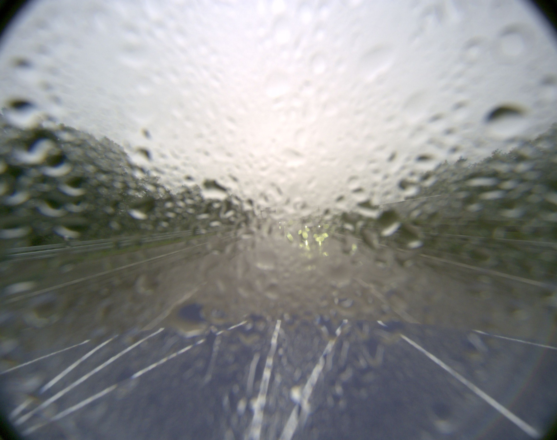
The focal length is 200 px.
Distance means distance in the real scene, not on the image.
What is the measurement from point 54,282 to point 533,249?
13937mm

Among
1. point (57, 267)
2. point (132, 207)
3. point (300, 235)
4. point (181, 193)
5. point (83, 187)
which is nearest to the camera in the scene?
point (57, 267)

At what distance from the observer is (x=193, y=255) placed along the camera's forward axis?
10351mm

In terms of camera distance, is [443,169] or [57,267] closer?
[57,267]

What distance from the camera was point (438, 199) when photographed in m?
24.7

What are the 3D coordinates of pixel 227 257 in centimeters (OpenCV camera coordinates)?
(-248, 166, 928)

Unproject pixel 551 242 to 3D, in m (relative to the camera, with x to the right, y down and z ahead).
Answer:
(7.19, 0.55, 5.17)

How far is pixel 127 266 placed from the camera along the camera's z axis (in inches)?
313

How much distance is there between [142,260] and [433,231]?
13.9 meters

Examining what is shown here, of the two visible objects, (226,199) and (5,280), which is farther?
(226,199)

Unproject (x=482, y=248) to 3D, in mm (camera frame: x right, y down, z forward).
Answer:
(6816, 890, 6584)

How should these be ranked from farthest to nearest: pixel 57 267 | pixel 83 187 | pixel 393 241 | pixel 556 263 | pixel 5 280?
pixel 83 187
pixel 393 241
pixel 57 267
pixel 5 280
pixel 556 263

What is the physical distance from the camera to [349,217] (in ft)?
89.5

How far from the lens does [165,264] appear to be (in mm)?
8250

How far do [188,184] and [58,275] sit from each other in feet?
147

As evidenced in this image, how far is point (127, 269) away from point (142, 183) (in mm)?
34919

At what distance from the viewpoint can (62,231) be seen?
71.5ft

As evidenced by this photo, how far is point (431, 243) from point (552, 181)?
3381cm

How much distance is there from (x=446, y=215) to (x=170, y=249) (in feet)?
95.9

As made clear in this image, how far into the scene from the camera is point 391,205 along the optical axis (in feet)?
115

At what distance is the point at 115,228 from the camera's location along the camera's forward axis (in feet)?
81.5

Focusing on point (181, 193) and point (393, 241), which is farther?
point (181, 193)

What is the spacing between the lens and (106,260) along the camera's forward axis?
388 inches
